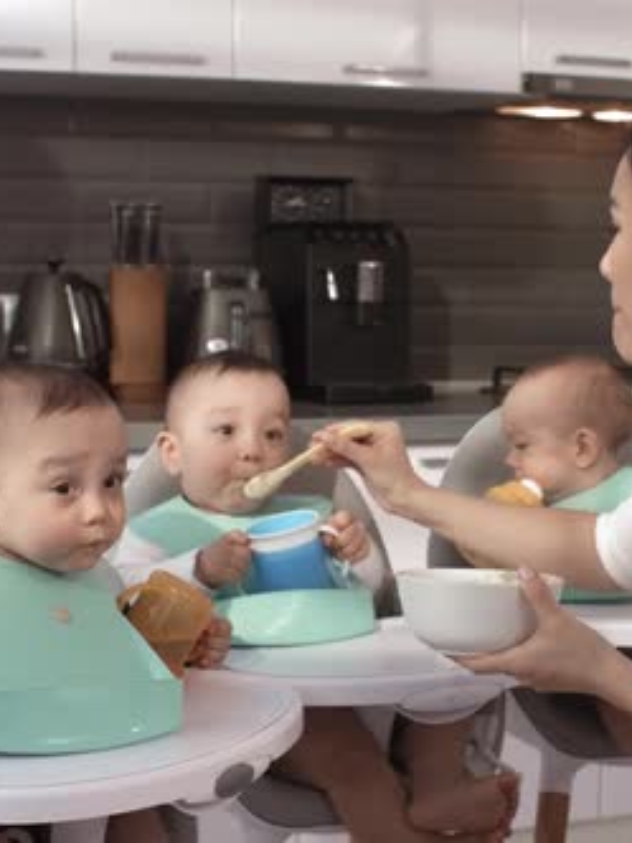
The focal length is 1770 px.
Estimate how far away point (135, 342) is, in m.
3.646
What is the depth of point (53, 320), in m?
3.502
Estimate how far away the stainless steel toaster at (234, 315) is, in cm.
357.6
